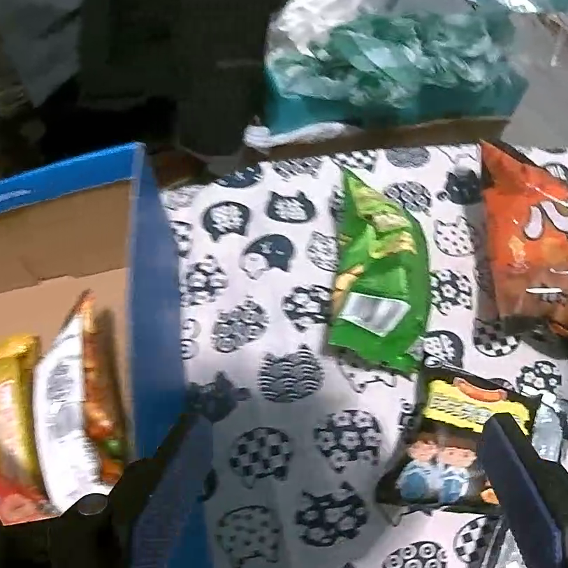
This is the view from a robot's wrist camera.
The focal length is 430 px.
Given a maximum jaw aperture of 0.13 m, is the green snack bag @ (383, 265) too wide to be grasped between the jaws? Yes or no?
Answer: no
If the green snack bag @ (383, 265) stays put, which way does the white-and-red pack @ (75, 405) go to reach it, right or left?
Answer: right
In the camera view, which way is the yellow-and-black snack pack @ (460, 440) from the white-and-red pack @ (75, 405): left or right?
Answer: right
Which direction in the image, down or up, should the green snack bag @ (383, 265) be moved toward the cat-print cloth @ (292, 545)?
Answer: down
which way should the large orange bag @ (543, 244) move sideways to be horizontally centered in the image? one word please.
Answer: left
